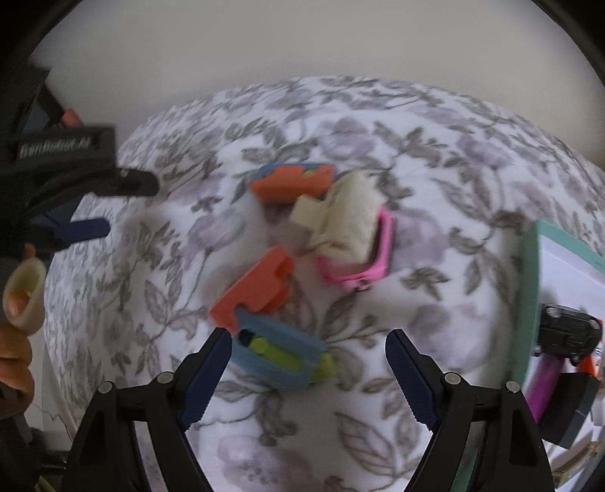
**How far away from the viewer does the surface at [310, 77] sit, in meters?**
0.307 m

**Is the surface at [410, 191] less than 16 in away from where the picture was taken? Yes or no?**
yes

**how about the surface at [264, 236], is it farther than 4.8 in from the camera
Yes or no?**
yes

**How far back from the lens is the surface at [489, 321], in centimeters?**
12.0 cm

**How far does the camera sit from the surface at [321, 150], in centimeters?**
21.2 cm

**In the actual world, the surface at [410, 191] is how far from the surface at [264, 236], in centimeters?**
12.6 cm

